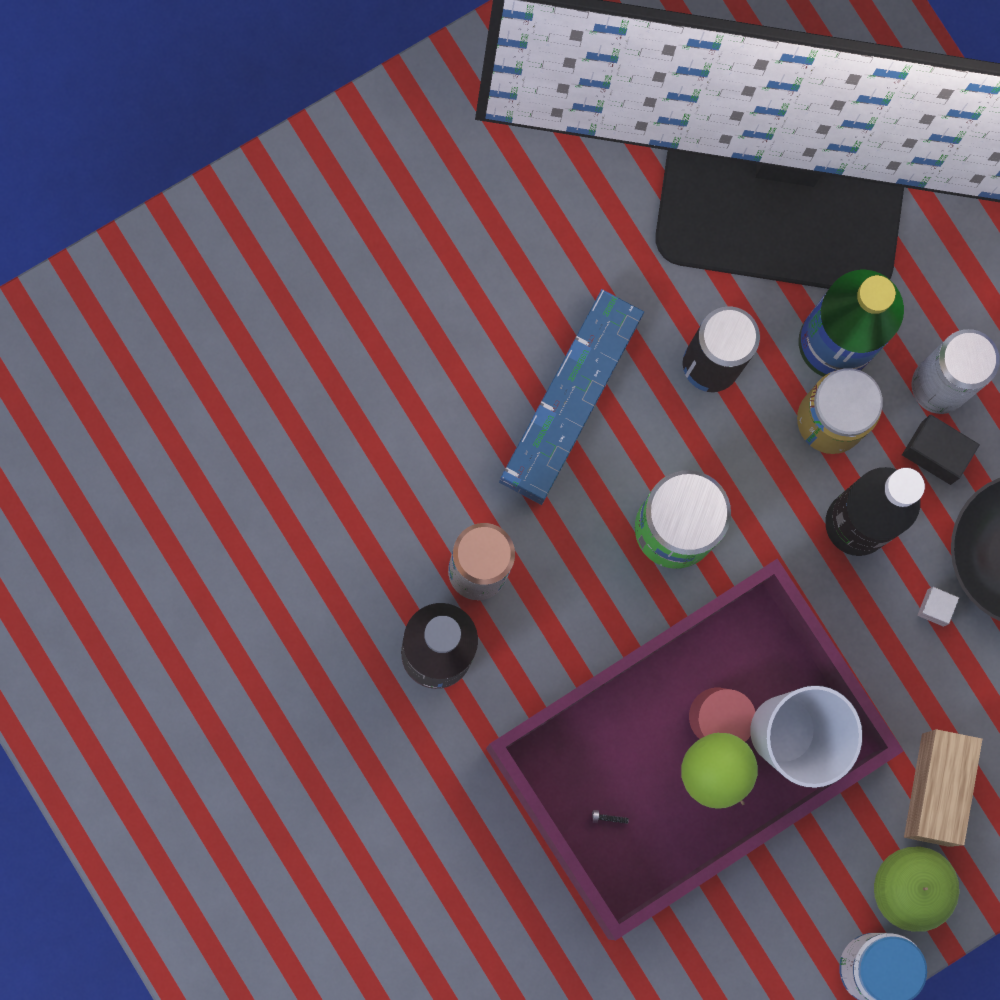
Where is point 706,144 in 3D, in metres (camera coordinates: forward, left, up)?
(2.512, -0.181, 0.311)

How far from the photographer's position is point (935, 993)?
3.223m

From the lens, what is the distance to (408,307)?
102.72 inches

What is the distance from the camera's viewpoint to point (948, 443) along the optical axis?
101.21 inches

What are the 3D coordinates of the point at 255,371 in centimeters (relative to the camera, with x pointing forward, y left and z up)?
(259.4, 22.1, 11.6)

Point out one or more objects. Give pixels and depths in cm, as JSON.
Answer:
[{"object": "block", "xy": [943, 788], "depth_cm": 250.7}, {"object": "cup", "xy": [808, 735], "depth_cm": 252.4}]

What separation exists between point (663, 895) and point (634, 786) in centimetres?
12.2

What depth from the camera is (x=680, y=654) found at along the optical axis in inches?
101.33

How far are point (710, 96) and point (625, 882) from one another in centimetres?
69.6

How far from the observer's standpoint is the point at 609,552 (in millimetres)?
2587

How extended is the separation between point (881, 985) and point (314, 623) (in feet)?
1.930

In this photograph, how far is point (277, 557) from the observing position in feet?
8.435

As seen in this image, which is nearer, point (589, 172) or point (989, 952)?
point (589, 172)

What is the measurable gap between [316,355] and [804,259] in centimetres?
45.3

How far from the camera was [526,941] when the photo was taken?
99.77 inches

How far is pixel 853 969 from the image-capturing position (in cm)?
246.6

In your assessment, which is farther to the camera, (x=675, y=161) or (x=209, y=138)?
(x=209, y=138)
